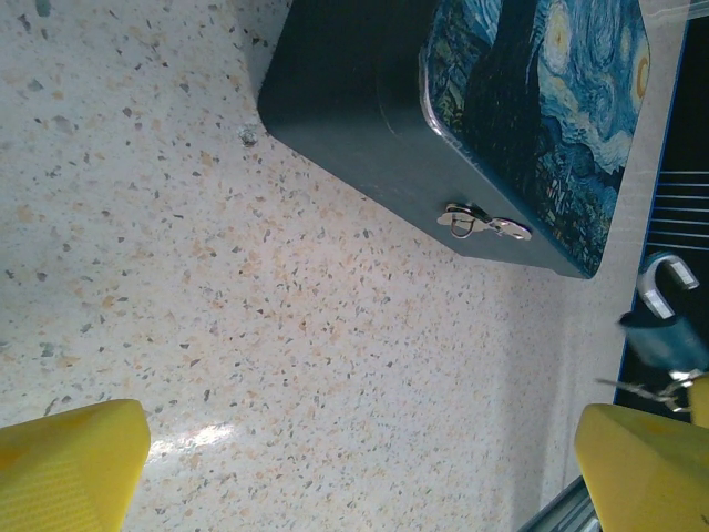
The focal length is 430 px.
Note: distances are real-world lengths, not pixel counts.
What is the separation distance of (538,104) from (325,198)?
0.087 meters

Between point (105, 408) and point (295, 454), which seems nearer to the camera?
point (105, 408)

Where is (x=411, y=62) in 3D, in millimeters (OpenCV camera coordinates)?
(14, -49, 103)

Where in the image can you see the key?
(641,391)

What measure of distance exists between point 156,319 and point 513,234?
0.134 m

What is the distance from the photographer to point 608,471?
0.270 ft

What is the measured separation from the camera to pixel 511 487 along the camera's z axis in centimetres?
38.3

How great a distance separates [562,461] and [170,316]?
499mm

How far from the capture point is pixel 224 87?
0.143 meters

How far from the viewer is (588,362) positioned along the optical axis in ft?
1.642

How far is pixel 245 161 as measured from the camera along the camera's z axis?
153 millimetres

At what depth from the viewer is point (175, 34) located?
0.130m

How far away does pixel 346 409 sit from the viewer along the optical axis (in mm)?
211

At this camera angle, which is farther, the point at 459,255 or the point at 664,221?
the point at 664,221

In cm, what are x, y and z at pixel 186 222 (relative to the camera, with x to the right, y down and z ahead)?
(-5.5, -1.4, 14.1)

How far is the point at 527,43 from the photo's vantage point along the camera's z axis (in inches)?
5.18

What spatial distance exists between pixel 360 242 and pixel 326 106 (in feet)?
0.267
